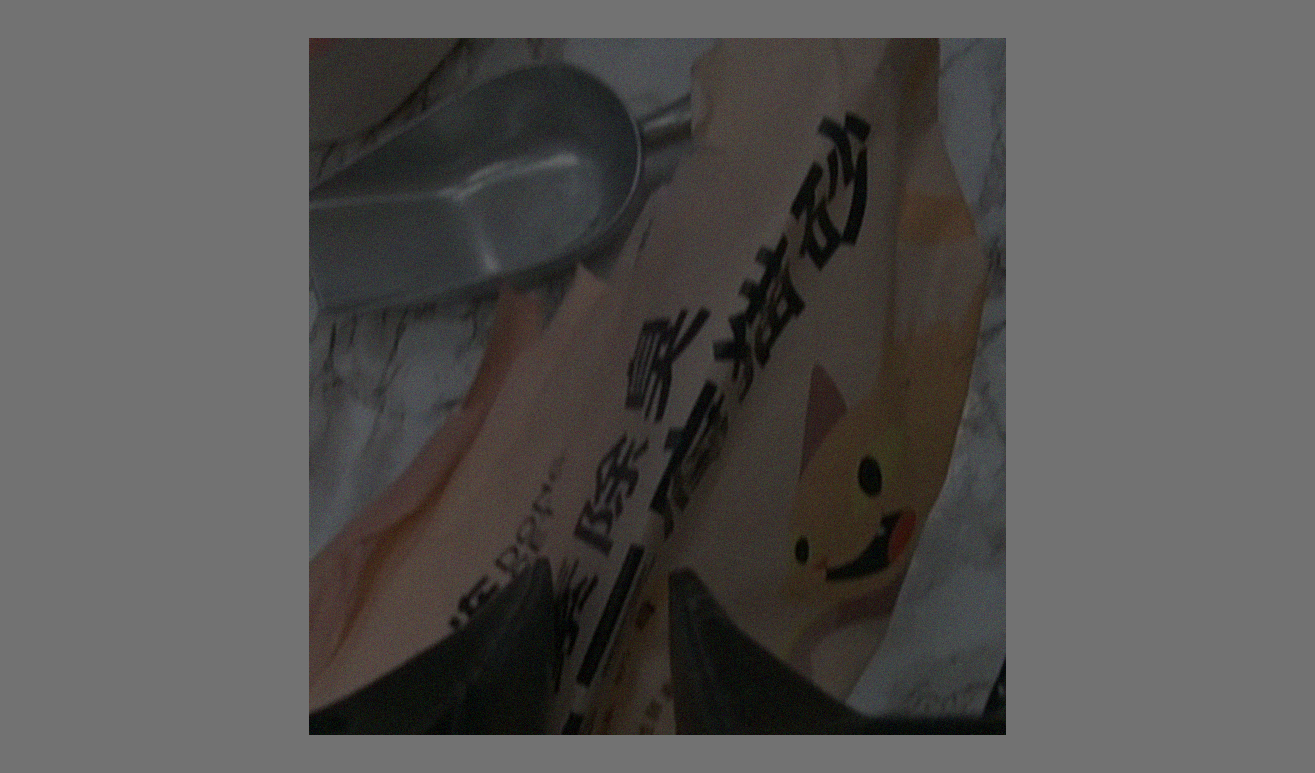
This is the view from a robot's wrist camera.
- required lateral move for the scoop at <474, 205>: Left
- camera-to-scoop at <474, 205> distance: 32.1 centimetres
